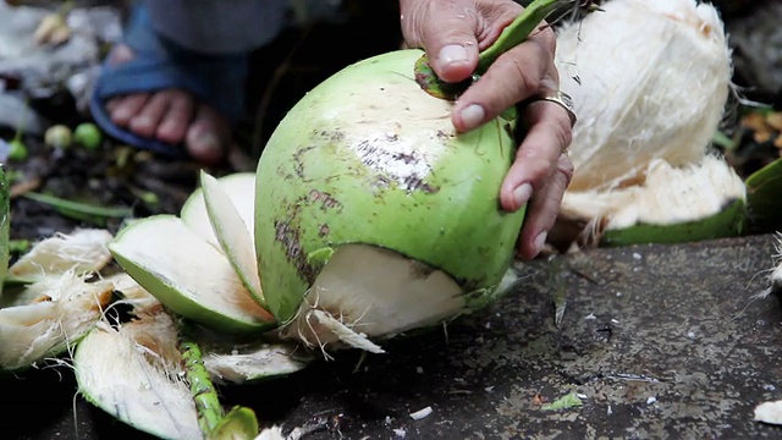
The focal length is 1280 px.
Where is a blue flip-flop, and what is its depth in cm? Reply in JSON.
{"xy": [165, 76], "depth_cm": 111.6}
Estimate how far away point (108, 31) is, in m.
1.274
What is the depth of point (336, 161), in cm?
56.1
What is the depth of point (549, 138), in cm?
58.2
